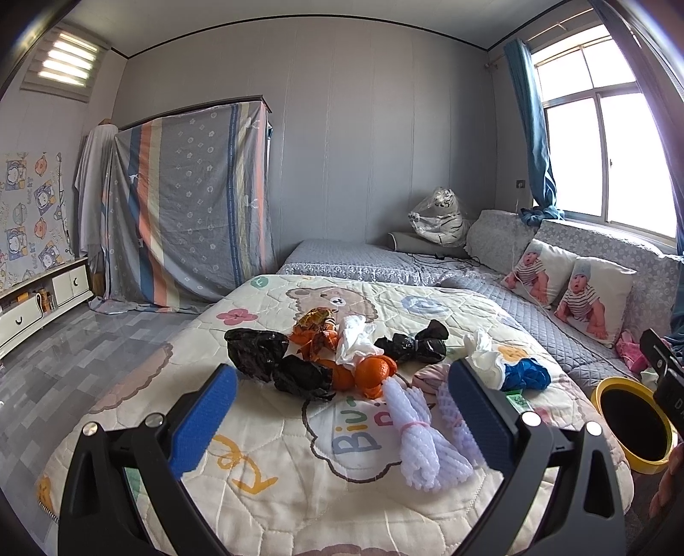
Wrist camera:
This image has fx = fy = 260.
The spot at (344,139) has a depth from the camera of 2.11 meters.
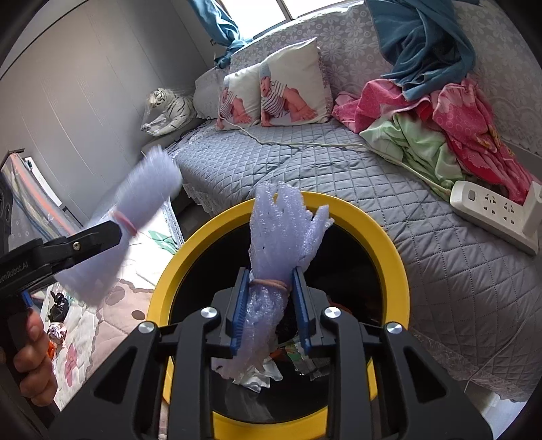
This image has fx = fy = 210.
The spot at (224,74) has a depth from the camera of 1.31 meters.
